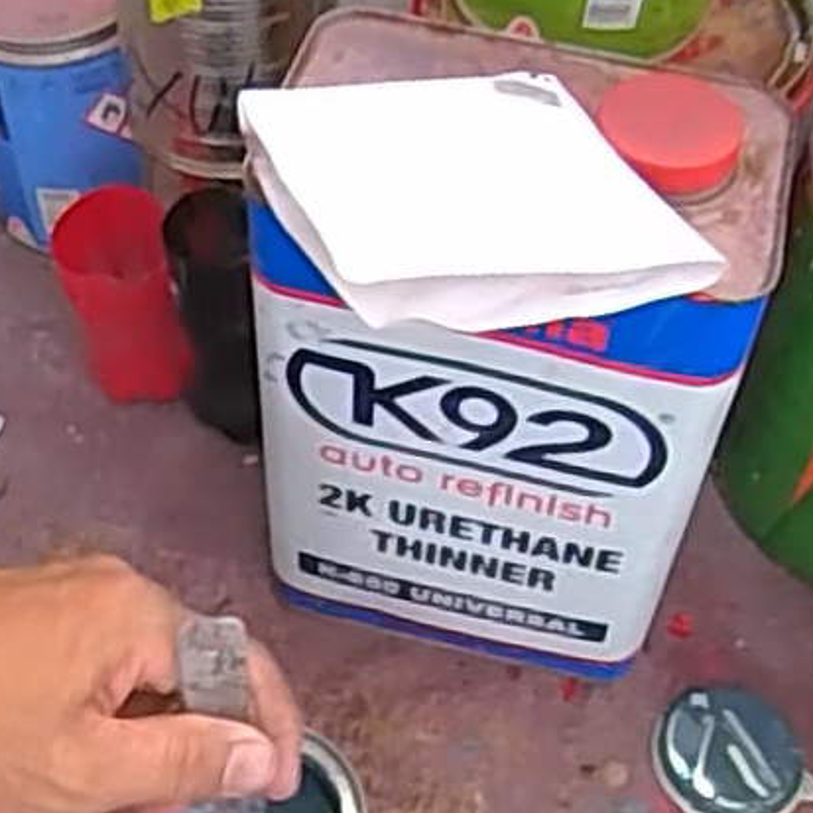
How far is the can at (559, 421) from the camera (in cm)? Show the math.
Endpoints: (526, 40), (526, 662)
Actual size ≈ 24.0 cm
Size in pixels = 662 − 40 = 622 px
Focal length ≈ 1370 px
Distance from the camera = focal length × actual size / size in pixels = 1370 × 24.0 / 622 = 52.9 cm
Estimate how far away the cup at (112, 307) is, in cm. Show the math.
Endpoints: (97, 188), (141, 403)
Actual size ≈ 10.2 cm
Size in pixels = √((141 − 97)² + (403 − 188)²) = 219 px
Distance from the camera = focal length × actual size / size in pixels = 1370 × 10.2 / 219 = 63.8 cm
